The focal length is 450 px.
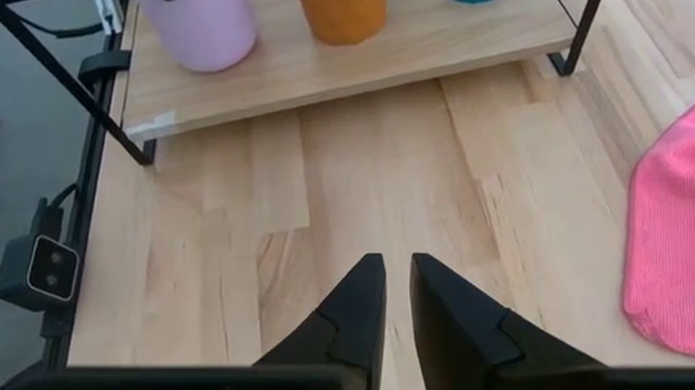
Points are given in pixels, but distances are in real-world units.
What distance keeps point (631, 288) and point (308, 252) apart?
0.768 ft

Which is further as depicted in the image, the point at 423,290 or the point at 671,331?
the point at 671,331

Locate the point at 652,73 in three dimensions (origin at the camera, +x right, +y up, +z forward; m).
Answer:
(0.279, 0.111, 0.402)

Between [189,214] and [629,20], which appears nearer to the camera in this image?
[189,214]

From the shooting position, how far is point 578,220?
0.342 metres

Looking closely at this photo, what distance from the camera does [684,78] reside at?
39.4 cm

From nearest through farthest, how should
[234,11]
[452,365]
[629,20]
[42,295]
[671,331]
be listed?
[452,365] < [671,331] < [42,295] < [234,11] < [629,20]

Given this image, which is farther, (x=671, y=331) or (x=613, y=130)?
(x=613, y=130)

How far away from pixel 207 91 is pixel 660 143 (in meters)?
0.383

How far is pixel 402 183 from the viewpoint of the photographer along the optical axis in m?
0.379

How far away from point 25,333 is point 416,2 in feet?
4.561

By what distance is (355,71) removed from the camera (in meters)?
0.391

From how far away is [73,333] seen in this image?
0.353m

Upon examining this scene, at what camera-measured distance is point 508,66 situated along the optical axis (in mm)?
429

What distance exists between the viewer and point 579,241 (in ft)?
1.093

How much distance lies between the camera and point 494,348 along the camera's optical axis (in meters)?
0.062

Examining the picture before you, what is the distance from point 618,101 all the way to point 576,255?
16.0cm

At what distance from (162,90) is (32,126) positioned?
1611 mm

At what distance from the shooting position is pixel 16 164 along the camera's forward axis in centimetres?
158.8

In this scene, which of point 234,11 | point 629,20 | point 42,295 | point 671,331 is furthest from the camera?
point 629,20

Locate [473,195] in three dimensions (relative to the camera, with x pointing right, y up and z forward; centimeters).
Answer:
(10.2, 0.0, 36.5)

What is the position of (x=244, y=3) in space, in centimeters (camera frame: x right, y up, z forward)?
(-8.7, 16.2, 38.3)

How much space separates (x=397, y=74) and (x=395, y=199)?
10.6 centimetres
